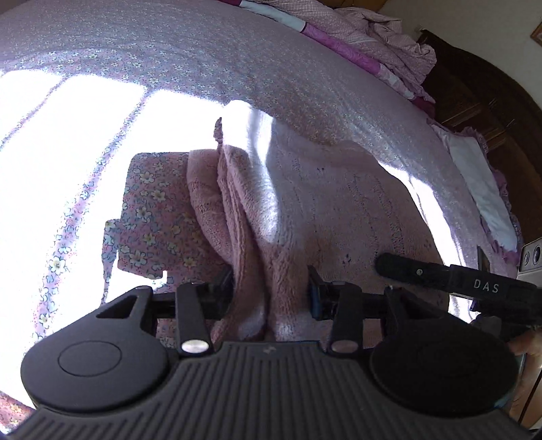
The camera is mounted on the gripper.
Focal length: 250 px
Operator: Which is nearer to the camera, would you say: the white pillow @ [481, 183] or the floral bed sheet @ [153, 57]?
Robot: The floral bed sheet
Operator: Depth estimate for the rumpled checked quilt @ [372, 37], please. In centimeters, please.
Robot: Approximately 106.4 centimeters
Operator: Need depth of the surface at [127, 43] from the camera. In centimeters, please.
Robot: Approximately 26.6 centimeters
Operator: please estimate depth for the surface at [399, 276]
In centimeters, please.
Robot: Approximately 18.2 centimeters
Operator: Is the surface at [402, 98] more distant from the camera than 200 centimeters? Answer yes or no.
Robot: No
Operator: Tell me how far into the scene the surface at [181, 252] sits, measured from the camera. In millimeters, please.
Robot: Approximately 159 millimeters
